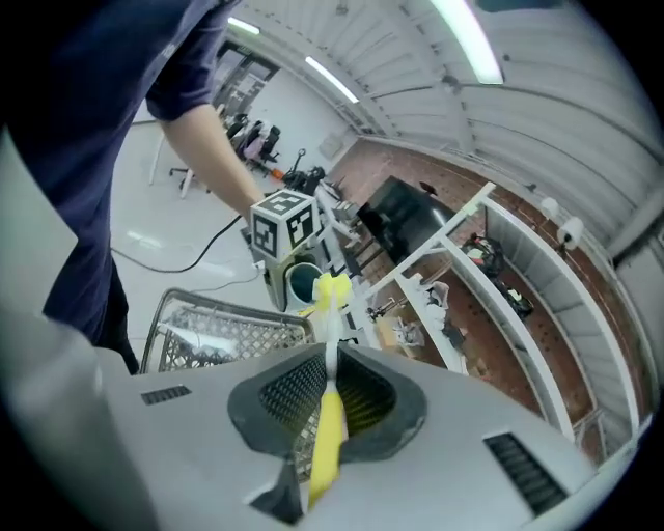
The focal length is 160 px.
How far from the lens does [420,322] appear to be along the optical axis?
1196 mm

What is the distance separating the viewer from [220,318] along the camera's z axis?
47.1 cm

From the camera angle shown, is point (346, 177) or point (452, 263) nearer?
point (452, 263)

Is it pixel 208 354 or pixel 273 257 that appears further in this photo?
pixel 208 354

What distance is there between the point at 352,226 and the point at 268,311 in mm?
2064

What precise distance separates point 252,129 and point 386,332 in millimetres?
3380

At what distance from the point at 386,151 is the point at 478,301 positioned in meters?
3.218

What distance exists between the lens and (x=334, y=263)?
99.93 inches

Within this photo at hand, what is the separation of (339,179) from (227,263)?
11.693 ft

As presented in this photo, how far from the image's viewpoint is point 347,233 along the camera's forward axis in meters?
2.124

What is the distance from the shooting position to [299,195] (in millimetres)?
206

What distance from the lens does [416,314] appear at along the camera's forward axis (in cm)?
127.3

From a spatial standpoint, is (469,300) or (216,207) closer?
(469,300)

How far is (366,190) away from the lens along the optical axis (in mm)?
2813

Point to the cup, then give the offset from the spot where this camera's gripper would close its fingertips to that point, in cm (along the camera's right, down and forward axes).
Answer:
[304, 281], offset (-5.1, -2.5, 20.1)

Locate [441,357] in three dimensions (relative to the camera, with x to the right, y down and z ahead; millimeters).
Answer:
(962, 802, 1133)

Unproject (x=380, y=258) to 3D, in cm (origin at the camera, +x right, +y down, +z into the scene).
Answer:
(61.2, -11.6, 202.2)

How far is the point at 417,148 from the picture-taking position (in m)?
2.036
